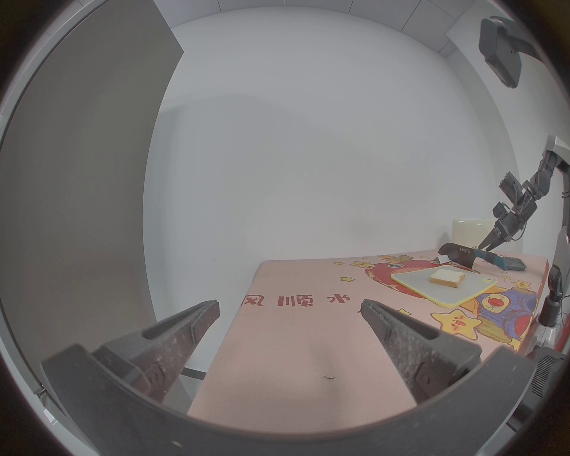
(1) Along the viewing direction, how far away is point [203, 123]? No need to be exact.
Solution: Approximately 58 cm.
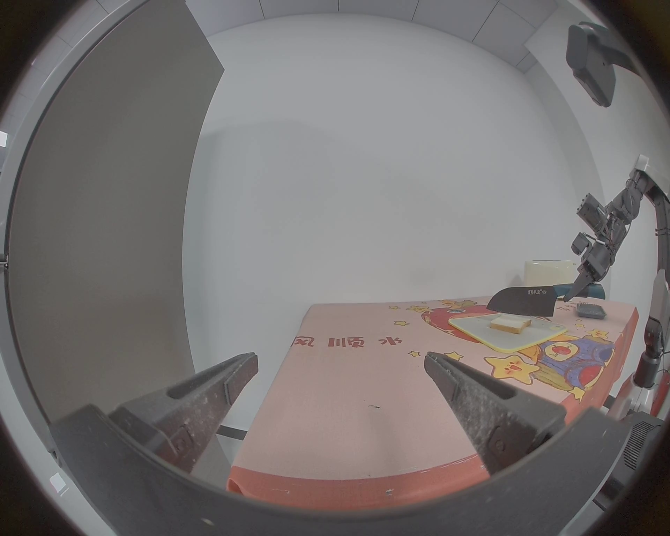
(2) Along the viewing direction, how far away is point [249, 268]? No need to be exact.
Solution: Approximately 64 cm.
